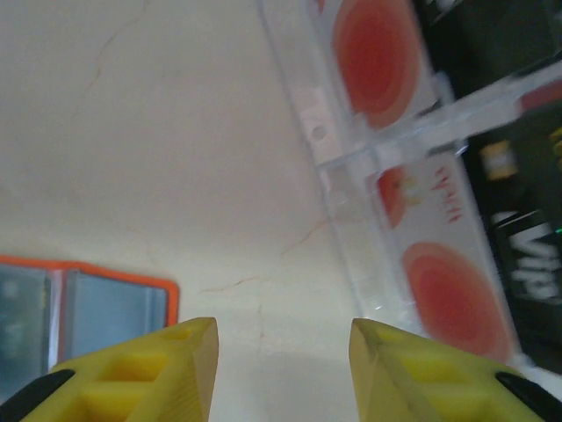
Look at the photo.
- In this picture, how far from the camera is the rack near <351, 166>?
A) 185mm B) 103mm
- A
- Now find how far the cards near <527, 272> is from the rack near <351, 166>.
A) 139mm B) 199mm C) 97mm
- C
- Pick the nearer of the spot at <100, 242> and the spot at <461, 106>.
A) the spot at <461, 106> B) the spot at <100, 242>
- A
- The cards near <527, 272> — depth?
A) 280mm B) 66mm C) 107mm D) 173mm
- C
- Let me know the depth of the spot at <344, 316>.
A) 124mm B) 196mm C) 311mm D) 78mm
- B
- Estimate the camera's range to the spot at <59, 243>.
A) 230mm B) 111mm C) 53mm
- A
